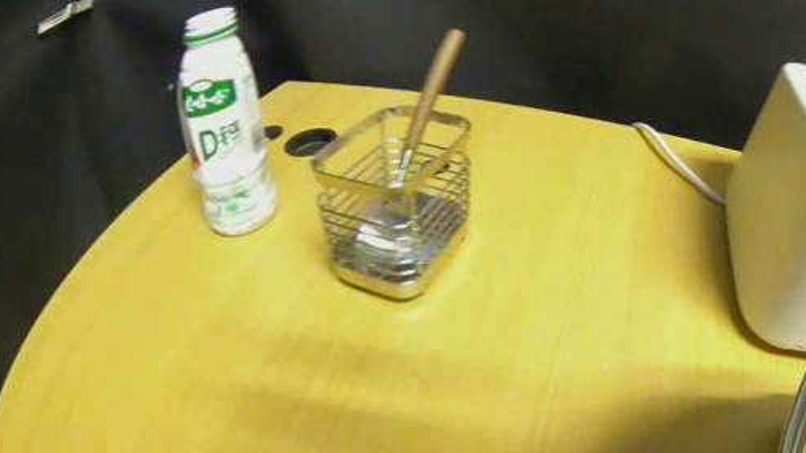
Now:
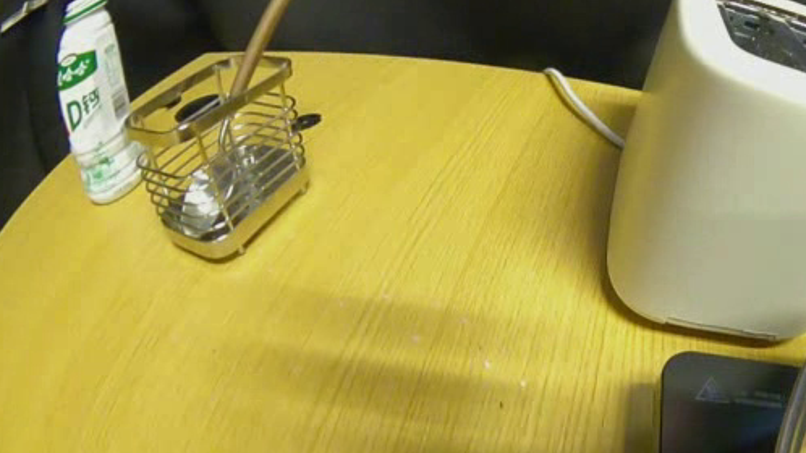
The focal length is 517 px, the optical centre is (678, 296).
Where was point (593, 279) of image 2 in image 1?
[729, 318]
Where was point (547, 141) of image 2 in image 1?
[658, 196]
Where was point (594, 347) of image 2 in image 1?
[741, 370]
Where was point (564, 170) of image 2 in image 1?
[680, 224]
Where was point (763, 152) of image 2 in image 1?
out of view
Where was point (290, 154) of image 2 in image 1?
[459, 205]
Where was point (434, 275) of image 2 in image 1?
[606, 316]
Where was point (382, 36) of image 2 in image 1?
[469, 79]
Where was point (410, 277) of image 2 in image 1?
[587, 318]
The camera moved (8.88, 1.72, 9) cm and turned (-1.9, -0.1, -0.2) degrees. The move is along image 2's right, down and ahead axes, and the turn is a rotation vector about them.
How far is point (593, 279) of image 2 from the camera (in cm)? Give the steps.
Same point in image 1: (729, 318)
Lens distortion: small
Corrected for the turn = (729, 318) rotated by (1.9, 0.1, 0.2) degrees = (730, 301)
Shift in x = 730 − 593 = 137 px
Pixels from centre = 730 − 678 = 52 px
Depth = (focal length × move right − pixels from centre × move ahead) / shift = (517 × 8.88 − 52 × 9) / 137 = (4590.96 − 468) / 137 = 4122.96 / 137 = 30.1 cm
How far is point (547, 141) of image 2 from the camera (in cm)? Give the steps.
Same point in image 1: (658, 196)
Lens distortion: too large to triangulate
Estimated depth ≈ 39.3 cm
